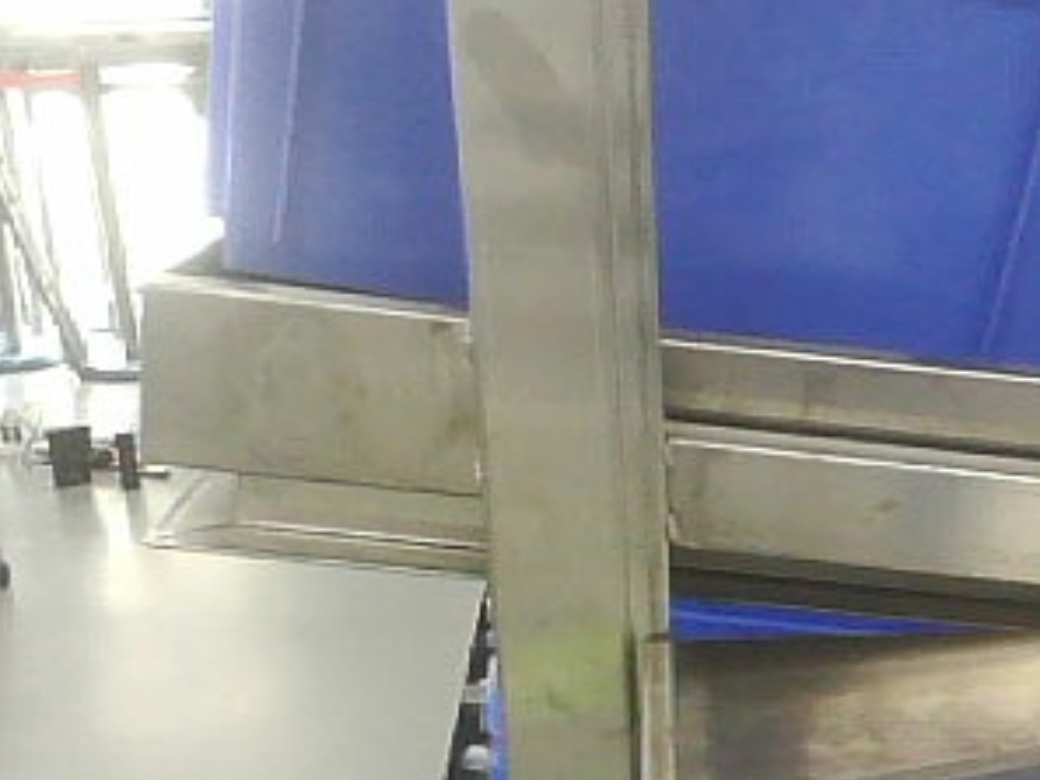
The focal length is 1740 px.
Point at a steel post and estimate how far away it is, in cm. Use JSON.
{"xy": [565, 403], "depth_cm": 58.3}
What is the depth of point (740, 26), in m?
0.660
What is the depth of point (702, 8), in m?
0.656
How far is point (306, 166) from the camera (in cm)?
65.0
